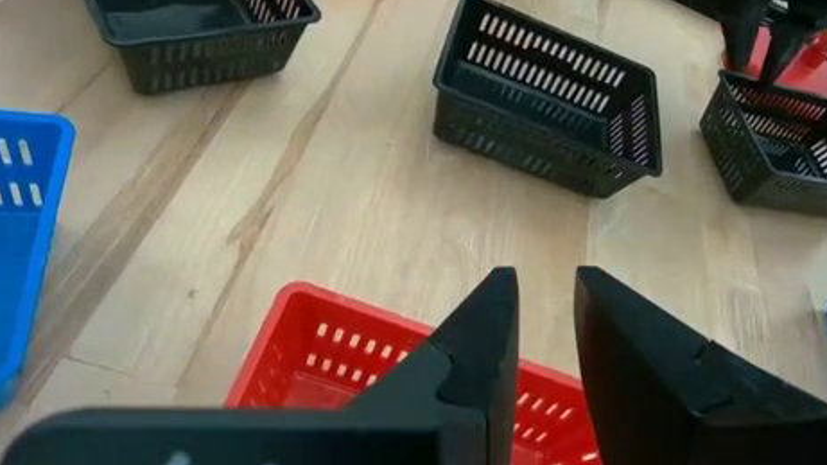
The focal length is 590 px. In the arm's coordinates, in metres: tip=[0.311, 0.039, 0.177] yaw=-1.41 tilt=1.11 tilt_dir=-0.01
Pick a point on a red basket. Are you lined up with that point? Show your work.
Red basket: pixel (332, 342)
Spot straight below the gripper: below the picture
Error right in the picture ~ -0.031 m
Error up in the picture ~ 0.055 m
Picture right, in the arm's axes = (cos(yaw), sin(yaw)) = (cos(-1.41), sin(-1.41)) = (0.160, -0.987)
Picture up, in the arm's axes = (-sin(yaw), cos(yaw)) = (0.987, 0.160)
Move = error right * picture right + error up * picture up = -0.031 * (0.160, -0.987) + 0.055 * (0.987, 0.160) = (0.049, 0.039) m
Target = tip + move = (0.311, 0.039) + (0.049, 0.039) = (0.360, 0.078) m
Length of the move = sqrt(0.049**2 + 0.039**2) = 0.063 m
Lined up (within 0.02 m)? 0.063 >= 0.02, so no
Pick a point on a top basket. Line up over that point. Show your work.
Top basket: pixel (201, 6)
Spot straight below the gripper: below the picture
Error right in the picture ~ -0.152 m
Error up in the picture ~ 0.283 m
Picture right, in the arm's axes = (cos(yaw), sin(yaw)) = (cos(-1.41), sin(-1.41)) = (0.160, -0.987)
Picture up, in the arm's axes = (-sin(yaw), cos(yaw)) = (0.987, 0.160)
Move = error right * picture right + error up * picture up = -0.152 * (0.160, -0.987) + 0.283 * (0.987, 0.160) = (0.255, 0.195) m
Target = tip + move = (0.311, 0.039) + (0.255, 0.195) = (0.566, 0.234) m
Length of the move = sqrt(0.255**2 + 0.195**2) = 0.321 m
Lined up before the move (within 0.02 m)? 0.321 >= 0.02, so no
